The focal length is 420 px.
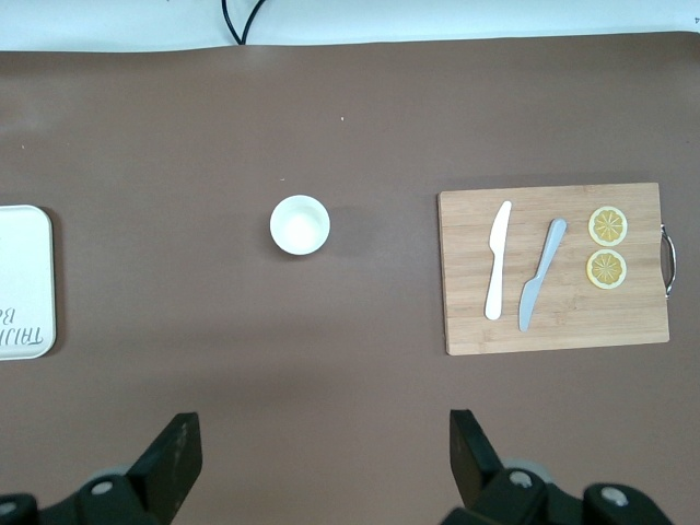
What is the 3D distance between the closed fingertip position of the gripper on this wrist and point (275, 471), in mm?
516

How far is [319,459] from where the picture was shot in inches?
24.05

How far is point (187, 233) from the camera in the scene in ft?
2.026

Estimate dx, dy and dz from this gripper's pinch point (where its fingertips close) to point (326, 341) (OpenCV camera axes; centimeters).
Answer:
(-2.7, 5.3, 45.3)

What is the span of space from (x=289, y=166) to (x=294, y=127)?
0.196 feet

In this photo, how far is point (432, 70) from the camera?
24.97 inches

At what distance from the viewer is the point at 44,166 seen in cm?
61.5

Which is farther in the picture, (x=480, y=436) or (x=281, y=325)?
(x=281, y=325)

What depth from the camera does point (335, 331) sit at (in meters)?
0.618

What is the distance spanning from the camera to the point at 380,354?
0.618 meters

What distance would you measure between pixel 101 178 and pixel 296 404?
1.435ft

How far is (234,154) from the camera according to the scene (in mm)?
623

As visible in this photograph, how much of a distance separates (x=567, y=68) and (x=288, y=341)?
589 mm

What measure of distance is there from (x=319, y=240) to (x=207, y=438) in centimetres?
33.4

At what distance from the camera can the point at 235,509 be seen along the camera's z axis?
1.987ft

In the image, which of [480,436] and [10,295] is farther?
[10,295]

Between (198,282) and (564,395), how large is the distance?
1.850 feet

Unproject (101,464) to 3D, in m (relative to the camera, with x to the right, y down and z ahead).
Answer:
(-0.362, 0.288, 0.603)

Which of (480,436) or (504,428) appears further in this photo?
(504,428)

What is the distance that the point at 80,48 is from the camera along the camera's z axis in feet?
2.045

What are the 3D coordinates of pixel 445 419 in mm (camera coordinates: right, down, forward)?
(136, 227, 617)

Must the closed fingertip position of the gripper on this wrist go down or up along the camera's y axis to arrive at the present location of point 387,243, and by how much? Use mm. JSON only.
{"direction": "up", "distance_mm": 90}

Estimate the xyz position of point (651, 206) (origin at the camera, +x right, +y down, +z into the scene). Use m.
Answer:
(0.444, -0.086, 0.623)

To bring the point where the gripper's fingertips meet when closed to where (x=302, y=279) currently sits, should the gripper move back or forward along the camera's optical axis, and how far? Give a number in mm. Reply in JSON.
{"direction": "forward", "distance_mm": 456}

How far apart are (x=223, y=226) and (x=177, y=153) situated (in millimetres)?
129
